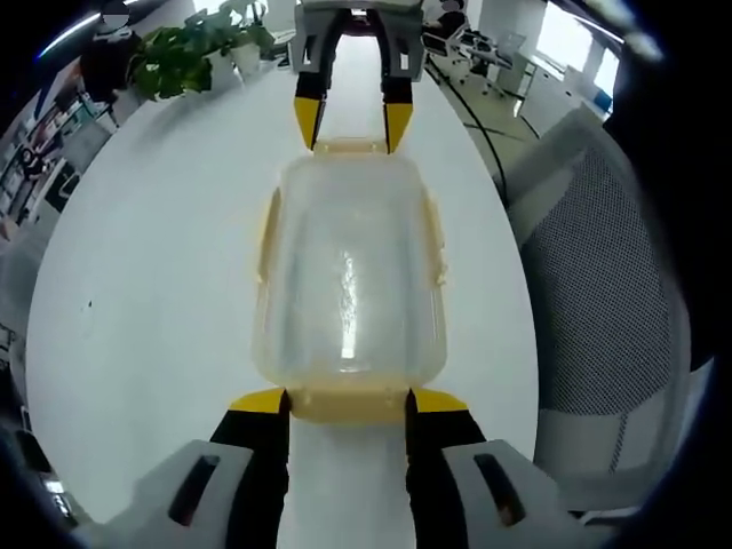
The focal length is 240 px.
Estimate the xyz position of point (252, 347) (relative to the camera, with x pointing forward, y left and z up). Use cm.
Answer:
(18.5, 8.9, -5.9)

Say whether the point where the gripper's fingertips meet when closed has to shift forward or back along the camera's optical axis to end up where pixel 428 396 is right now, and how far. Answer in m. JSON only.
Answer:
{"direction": "back", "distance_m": 0.027}

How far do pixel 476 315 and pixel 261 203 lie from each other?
0.25 metres

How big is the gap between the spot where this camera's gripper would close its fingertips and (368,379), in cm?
4.7

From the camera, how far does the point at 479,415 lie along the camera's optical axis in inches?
6.50

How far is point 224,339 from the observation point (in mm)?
190

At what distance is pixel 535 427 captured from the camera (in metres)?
0.15

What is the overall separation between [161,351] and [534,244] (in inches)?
17.57

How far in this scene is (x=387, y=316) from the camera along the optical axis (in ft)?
0.60

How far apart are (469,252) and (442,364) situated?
115 millimetres

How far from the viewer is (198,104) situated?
0.40 meters

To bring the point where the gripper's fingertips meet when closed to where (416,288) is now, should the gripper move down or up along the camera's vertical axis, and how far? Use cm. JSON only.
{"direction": "up", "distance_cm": 4.1}

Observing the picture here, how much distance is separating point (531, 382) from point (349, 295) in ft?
0.64

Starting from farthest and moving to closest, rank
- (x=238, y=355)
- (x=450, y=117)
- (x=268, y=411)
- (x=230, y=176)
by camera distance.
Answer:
(x=450, y=117)
(x=230, y=176)
(x=238, y=355)
(x=268, y=411)

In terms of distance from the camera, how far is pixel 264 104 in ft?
1.15

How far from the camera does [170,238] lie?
23.3 cm

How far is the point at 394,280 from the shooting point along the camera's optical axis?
194mm

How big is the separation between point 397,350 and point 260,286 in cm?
12.5

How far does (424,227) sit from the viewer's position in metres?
0.21

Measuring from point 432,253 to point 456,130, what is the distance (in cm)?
26.1

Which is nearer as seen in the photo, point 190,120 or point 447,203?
point 447,203

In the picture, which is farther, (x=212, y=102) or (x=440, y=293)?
(x=212, y=102)

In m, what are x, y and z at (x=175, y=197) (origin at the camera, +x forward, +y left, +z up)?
(0.261, 0.262, 0.115)

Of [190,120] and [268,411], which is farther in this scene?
[190,120]

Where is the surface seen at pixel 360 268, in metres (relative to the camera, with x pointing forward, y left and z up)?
(0.198, -0.002, 0.008)

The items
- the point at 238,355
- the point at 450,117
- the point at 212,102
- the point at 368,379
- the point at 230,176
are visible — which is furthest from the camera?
the point at 212,102

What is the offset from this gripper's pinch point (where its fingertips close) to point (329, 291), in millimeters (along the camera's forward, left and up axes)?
(66, 20, 40)
